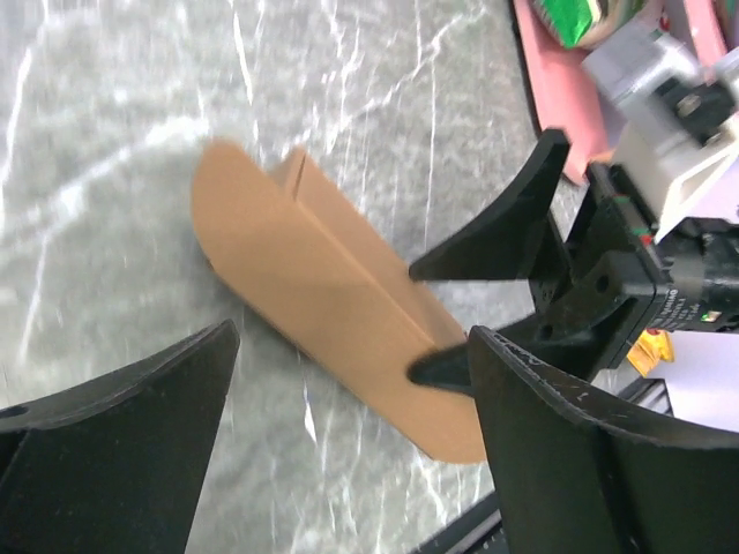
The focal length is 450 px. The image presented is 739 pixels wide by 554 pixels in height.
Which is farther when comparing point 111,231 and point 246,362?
point 246,362

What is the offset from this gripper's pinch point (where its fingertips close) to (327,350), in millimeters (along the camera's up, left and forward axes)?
(-18, 15, 83)

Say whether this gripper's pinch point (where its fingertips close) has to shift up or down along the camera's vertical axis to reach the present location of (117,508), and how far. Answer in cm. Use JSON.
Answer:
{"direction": "down", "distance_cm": 2.4}

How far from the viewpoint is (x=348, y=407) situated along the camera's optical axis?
1.018 feet

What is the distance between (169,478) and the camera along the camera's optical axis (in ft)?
0.337

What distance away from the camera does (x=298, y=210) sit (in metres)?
0.193

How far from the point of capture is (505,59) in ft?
1.827

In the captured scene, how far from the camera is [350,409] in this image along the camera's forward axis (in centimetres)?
31.1

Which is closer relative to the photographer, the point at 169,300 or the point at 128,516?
the point at 128,516

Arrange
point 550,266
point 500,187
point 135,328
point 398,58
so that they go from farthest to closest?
1. point 500,187
2. point 398,58
3. point 550,266
4. point 135,328

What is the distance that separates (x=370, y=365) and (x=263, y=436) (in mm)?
85

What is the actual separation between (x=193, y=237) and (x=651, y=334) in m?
0.578

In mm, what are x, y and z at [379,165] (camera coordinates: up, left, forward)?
(94, -9, 373)

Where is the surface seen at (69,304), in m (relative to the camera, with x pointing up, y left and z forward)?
(-0.012, 0.143, 0.215)

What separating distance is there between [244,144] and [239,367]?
14.2cm

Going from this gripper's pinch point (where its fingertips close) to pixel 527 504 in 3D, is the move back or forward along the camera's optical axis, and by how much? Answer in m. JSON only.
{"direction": "back", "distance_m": 0.054}

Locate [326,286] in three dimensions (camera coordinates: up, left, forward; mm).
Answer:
(-3, 20, 213)

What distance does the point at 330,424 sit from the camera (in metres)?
0.299

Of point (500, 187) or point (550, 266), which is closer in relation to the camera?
point (550, 266)

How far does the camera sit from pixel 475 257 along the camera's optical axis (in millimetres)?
281

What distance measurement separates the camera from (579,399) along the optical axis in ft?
0.279

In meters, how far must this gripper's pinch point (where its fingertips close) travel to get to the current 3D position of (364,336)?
0.080

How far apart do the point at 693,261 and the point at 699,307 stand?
0.073ft

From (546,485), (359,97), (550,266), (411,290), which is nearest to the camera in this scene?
(546,485)

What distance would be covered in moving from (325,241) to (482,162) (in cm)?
32.9

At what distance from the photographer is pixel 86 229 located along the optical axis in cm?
22.5

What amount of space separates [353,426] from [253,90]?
0.785 ft
